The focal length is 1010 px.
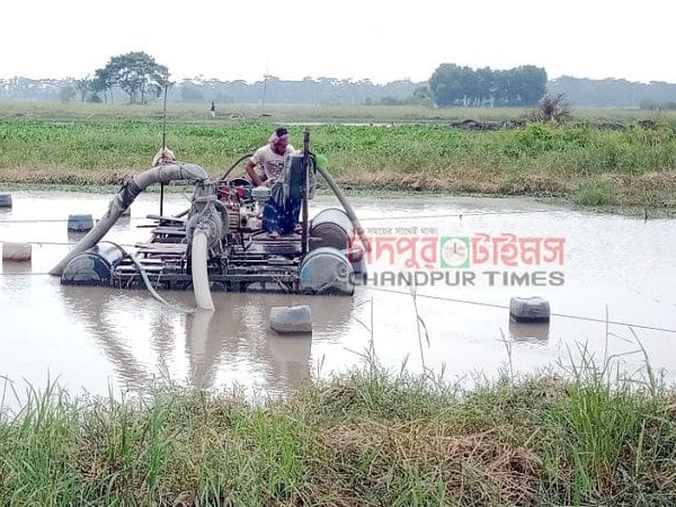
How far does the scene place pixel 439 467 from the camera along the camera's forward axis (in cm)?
436

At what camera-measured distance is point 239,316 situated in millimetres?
8075

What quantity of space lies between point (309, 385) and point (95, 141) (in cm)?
1947

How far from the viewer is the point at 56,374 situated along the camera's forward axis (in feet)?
20.6

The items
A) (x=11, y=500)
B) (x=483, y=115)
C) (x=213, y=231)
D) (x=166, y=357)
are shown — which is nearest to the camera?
(x=11, y=500)

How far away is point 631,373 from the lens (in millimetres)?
6636

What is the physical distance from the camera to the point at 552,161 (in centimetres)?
1861

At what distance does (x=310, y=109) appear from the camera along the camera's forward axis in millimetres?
71161

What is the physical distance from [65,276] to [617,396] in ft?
18.7

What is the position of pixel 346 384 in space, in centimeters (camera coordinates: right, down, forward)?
(4, 69, 528)

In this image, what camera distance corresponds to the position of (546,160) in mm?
18767

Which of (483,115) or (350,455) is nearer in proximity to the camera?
(350,455)

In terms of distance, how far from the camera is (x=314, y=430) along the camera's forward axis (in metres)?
4.62

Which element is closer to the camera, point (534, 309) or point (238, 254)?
point (534, 309)

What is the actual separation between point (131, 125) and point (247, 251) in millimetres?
28466

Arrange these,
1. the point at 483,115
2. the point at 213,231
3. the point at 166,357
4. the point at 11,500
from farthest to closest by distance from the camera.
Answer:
the point at 483,115 > the point at 213,231 > the point at 166,357 > the point at 11,500

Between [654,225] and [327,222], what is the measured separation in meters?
5.50

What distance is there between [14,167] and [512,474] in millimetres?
15049

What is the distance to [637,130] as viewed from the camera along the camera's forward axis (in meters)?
21.9

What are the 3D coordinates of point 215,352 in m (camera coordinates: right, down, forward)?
(-0.85, 0.69, 7.00)

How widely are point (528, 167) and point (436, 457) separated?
1449 centimetres

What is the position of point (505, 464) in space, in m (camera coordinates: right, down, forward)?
(0.75, 0.94, 4.53)

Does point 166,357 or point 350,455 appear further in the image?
point 166,357
